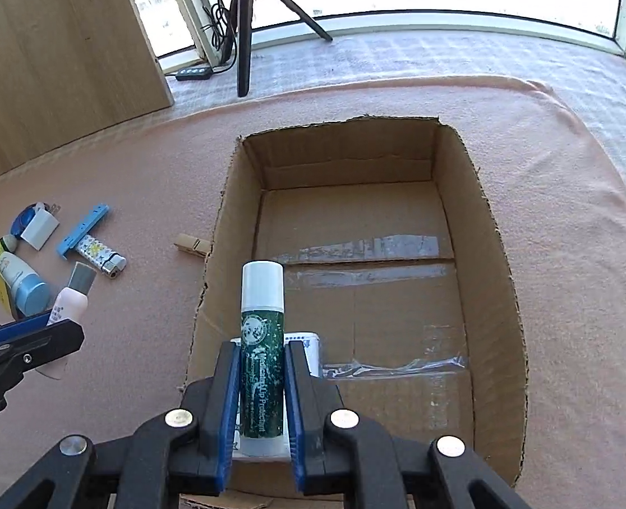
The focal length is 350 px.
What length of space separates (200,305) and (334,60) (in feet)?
1.344

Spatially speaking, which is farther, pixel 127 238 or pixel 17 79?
pixel 17 79

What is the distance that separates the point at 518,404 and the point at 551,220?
0.187 metres

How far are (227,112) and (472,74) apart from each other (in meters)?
0.322

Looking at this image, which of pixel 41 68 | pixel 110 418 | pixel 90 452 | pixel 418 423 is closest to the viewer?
pixel 90 452

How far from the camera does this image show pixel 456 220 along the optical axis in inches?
9.44

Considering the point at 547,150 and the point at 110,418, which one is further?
the point at 547,150

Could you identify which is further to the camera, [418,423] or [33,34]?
[33,34]

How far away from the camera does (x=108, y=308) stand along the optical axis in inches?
10.47

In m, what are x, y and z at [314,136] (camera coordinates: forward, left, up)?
(0.259, -0.003, 0.092)

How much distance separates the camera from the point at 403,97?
0.362 m

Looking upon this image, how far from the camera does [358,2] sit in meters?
0.472

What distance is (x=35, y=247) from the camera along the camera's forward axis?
320mm

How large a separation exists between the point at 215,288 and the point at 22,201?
0.455m

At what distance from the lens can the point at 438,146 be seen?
0.835ft

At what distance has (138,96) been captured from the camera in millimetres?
422

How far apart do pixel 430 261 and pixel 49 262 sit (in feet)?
1.283

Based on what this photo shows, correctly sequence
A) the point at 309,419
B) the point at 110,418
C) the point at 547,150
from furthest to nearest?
1. the point at 547,150
2. the point at 110,418
3. the point at 309,419

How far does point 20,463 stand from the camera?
0.610ft

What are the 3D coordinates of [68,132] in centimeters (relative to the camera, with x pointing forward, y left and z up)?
(44.5, 39.8, 21.0)

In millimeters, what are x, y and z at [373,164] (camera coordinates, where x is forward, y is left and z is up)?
(276, -51, 74)

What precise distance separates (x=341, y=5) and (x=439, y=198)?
43.0cm

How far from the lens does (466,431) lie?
176 millimetres
